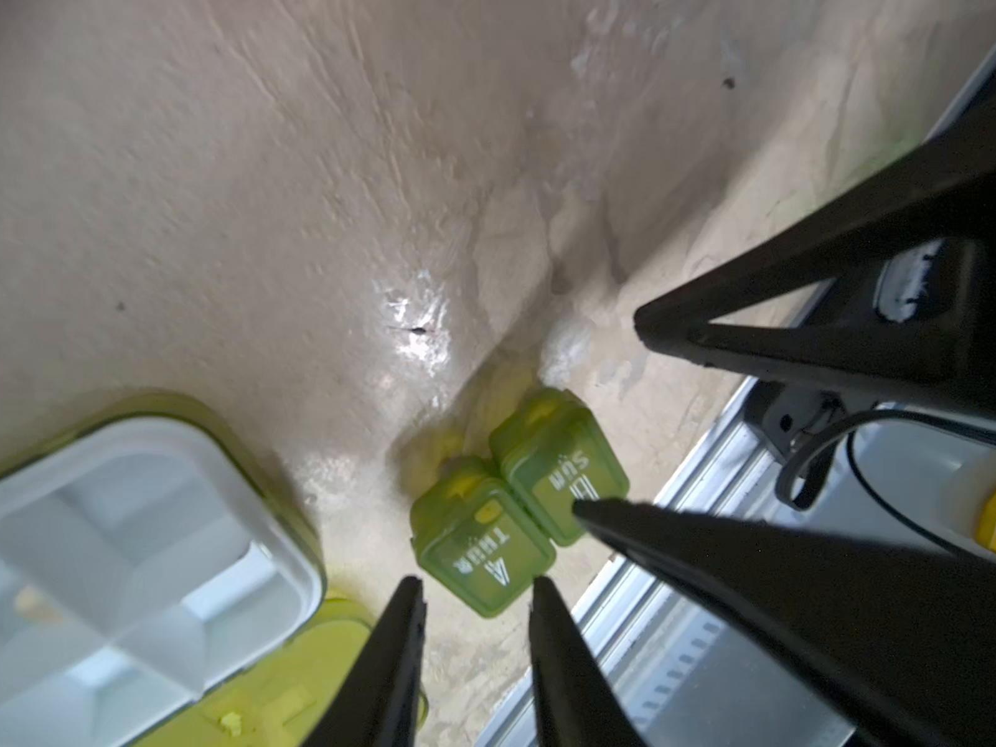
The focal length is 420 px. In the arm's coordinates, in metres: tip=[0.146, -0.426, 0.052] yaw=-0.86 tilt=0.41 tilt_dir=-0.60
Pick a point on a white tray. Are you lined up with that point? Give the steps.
White tray: at (112, 577)
Where the gripper would land: (458, 547)
Offset right in the picture ≈ -0.075 m
Offset up in the picture ≈ 0.008 m (as if seen from straight overhead; perspective puts the point's pixel below the landing spot)
Picture right, in the arm's axes = (cos(yaw), sin(yaw)) = (cos(-0.86), sin(-0.86)) = (0.652, -0.758)
Picture up, in the arm's axes = (-sin(yaw), cos(yaw)) = (0.758, 0.652)
Move = offset right × picture right + offset up × picture up = -0.075 × (0.652, -0.758) + 0.008 × (0.758, 0.652) = (-0.043, 0.062) m
Target = tip + move = (0.146, -0.426) + (-0.043, 0.062) = (0.103, -0.364) m
Length of the move = √((-0.043)² + 0.062²) = 0.075 m
Lined up (within 0.02 m)? 0.075 ≥ 0.02, so no
